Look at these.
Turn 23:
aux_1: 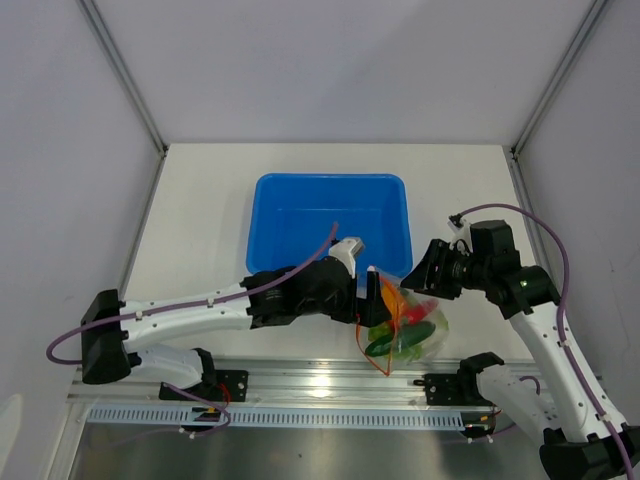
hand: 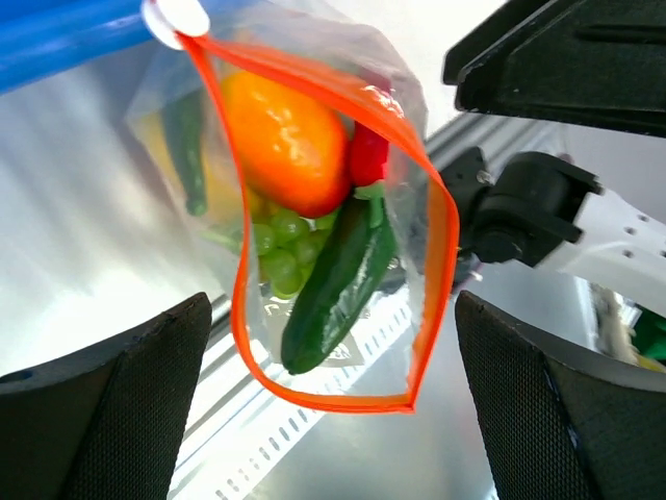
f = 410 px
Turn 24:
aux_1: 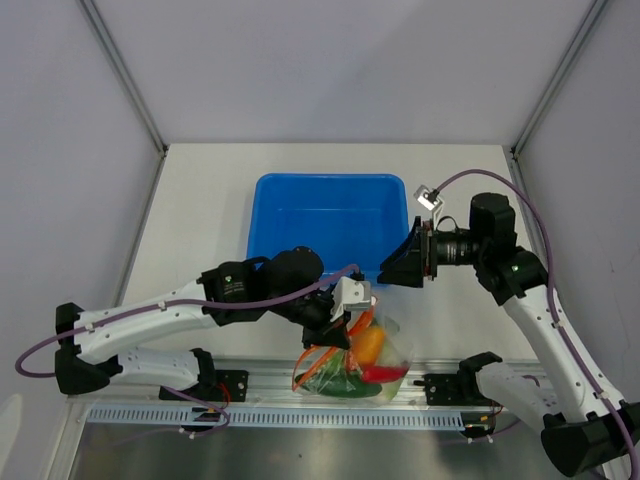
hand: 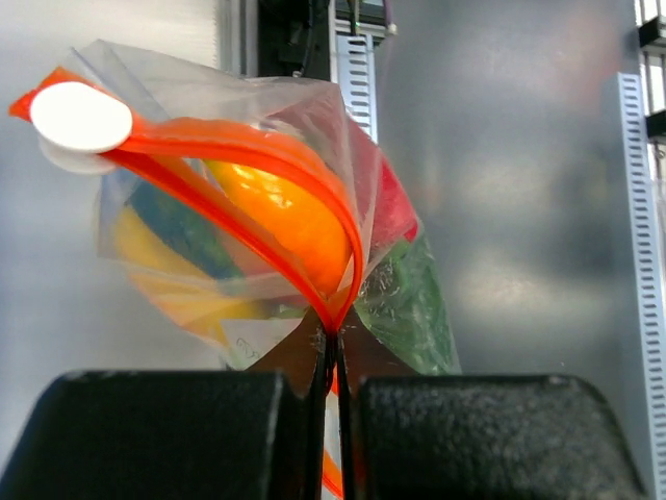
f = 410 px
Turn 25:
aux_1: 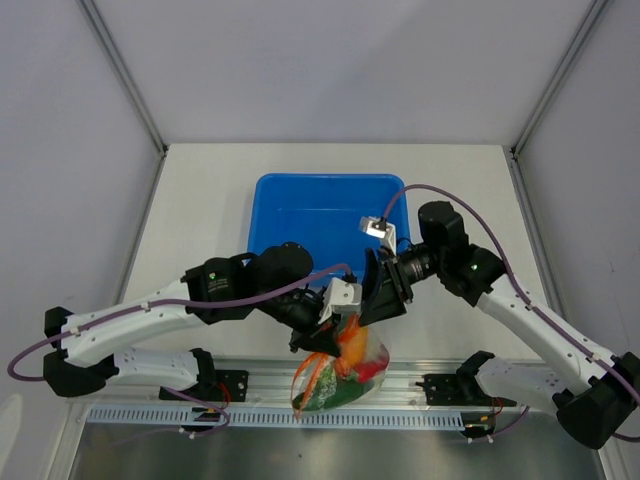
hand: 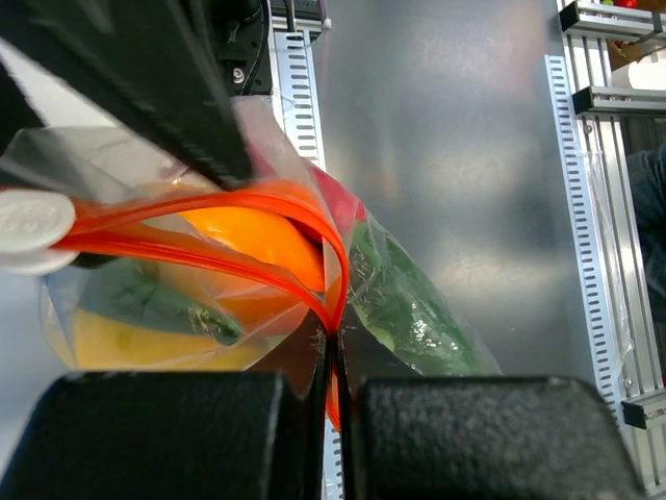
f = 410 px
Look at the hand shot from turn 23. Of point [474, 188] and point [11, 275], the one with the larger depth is point [474, 188].
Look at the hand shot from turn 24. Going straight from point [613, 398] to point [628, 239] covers 194mm.
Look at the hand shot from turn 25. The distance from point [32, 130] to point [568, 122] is 628mm.
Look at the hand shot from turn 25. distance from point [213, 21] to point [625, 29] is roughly 587mm
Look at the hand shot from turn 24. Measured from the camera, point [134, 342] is 338mm away.
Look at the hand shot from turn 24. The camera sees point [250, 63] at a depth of 380mm.
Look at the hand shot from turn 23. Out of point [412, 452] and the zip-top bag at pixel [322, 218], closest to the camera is the zip-top bag at pixel [322, 218].
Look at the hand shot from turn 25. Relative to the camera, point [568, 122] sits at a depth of 560mm.
